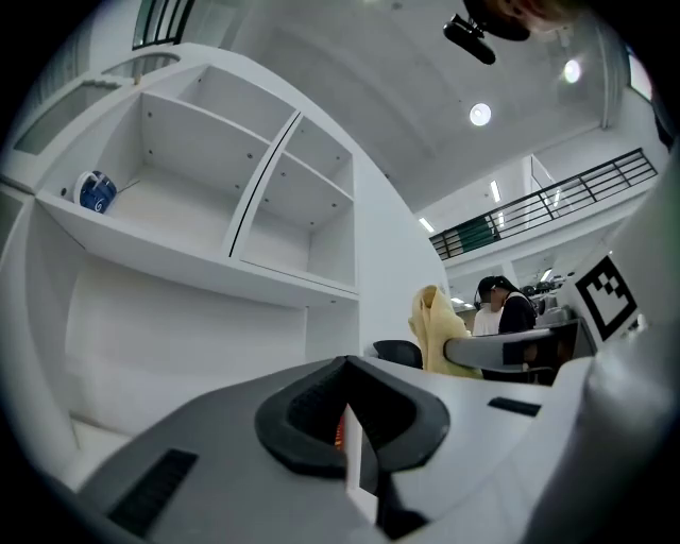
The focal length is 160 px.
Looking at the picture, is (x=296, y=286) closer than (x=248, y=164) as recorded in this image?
Yes

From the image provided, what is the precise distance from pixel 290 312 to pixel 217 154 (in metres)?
0.514

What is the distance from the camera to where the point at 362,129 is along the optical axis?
9.494 feet

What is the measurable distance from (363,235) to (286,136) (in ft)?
2.068

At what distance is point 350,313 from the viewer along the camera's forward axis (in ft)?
1.305

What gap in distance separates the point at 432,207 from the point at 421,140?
1803 millimetres

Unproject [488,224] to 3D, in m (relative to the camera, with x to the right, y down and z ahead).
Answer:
(3.430, -1.161, 2.917)

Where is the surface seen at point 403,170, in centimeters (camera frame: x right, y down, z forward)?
(166.9, -284.2, 380.0)

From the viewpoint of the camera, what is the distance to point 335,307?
441mm

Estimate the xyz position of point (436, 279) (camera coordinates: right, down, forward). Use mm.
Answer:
(1048, 68, 1643)

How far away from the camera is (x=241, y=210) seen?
0.782 ft

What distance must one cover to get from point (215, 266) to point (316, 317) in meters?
0.343

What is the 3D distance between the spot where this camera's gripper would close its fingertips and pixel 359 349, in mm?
272

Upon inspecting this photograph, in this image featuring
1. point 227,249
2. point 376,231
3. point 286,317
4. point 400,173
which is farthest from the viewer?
point 400,173

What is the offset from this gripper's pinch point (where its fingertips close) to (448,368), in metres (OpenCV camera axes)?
(0.100, 0.042, 0.021)

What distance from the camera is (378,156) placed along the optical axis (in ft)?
11.574

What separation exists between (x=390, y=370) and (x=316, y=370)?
0.045m

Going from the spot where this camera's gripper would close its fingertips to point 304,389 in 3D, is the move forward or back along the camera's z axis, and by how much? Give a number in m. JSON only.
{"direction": "back", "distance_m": 0.044}

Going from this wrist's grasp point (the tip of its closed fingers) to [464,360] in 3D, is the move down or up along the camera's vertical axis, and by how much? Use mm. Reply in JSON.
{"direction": "down", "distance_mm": 28}

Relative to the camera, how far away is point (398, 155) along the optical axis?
3420mm

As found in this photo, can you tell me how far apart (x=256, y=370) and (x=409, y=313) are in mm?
926

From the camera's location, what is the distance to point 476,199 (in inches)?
129.08

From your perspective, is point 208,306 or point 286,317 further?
point 286,317

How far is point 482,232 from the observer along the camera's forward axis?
2.989 metres

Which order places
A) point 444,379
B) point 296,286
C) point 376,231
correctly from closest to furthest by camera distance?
point 444,379 < point 296,286 < point 376,231

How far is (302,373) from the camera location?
0.083m

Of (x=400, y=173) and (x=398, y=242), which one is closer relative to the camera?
(x=398, y=242)
